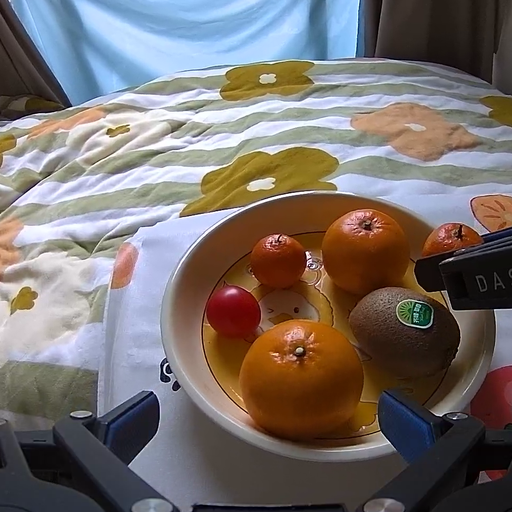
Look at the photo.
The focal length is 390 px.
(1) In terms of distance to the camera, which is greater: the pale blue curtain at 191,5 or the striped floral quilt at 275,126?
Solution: the pale blue curtain
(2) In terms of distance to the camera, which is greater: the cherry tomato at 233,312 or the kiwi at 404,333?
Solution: the cherry tomato
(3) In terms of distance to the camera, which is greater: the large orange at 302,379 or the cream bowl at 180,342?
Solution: the cream bowl
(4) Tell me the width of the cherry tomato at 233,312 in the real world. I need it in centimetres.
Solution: about 3.3 cm
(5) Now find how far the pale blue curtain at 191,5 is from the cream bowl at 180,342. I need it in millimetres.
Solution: about 1433 mm
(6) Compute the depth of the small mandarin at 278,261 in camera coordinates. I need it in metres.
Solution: about 0.248 m
